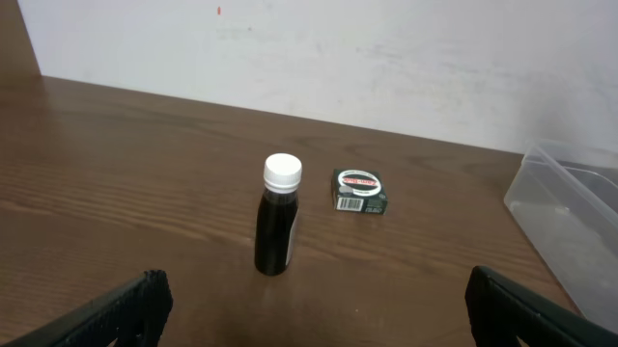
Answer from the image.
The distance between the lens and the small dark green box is 380 millimeters.
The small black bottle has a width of 33 millimeters.
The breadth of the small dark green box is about 66 millimeters.
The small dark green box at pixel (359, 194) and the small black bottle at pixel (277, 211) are 149 millimeters apart.
